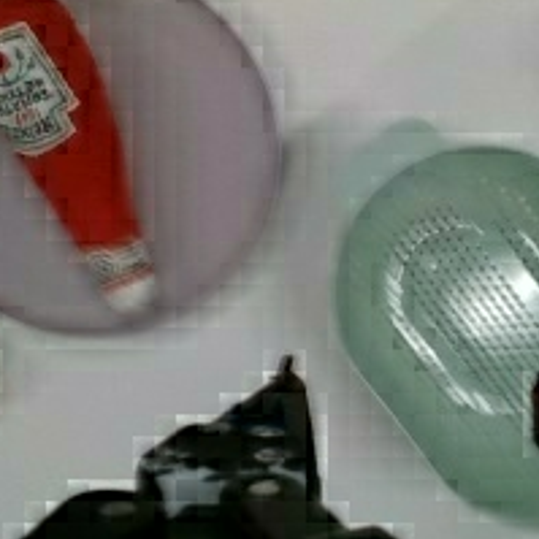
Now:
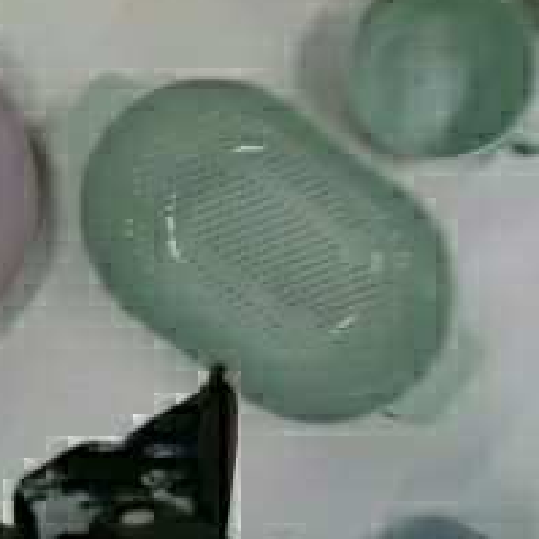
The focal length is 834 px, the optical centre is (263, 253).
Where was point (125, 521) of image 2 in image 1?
on the gripper
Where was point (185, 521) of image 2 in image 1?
on the gripper
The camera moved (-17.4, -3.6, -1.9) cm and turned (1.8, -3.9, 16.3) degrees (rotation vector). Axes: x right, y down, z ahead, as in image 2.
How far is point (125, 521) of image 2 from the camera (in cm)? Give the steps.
Same point in image 1: it moves with the camera, so can't triangulate
Depth ≈ 10.1 cm
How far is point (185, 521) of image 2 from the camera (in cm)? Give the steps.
Same point in image 1: it moves with the camera, so can't triangulate
Depth ≈ 10.1 cm
